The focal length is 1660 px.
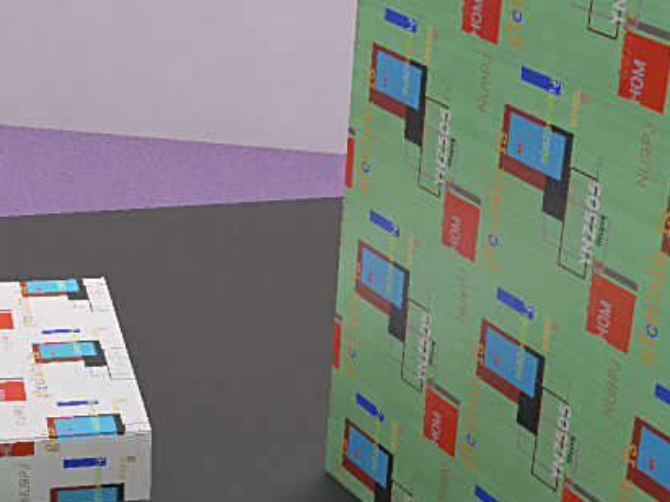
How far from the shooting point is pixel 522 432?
0.544 meters

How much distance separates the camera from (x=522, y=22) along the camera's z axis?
0.510 meters

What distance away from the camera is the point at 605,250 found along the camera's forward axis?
1.624 ft

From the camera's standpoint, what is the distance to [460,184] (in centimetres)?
55.1

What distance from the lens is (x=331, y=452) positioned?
65.1cm

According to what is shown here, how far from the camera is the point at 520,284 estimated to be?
53.2 centimetres

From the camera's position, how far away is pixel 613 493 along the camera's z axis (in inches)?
20.08
